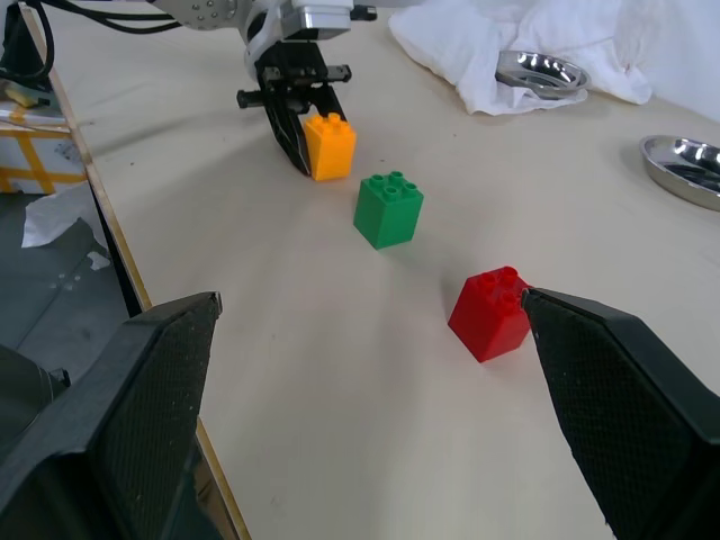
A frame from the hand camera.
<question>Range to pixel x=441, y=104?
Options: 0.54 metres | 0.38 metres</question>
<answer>0.54 metres</answer>
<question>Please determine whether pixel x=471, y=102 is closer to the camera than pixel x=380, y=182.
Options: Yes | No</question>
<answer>No</answer>
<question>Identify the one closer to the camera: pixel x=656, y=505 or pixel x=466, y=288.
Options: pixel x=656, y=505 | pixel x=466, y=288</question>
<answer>pixel x=656, y=505</answer>
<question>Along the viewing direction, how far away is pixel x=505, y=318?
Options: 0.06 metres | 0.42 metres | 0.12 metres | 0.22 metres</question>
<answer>0.22 metres</answer>
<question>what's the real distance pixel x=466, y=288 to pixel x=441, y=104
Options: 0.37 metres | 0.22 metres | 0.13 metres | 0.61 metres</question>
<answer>0.37 metres</answer>
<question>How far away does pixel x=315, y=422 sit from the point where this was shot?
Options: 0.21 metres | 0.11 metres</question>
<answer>0.21 metres</answer>
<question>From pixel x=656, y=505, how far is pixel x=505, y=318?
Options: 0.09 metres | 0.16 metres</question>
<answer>0.16 metres</answer>
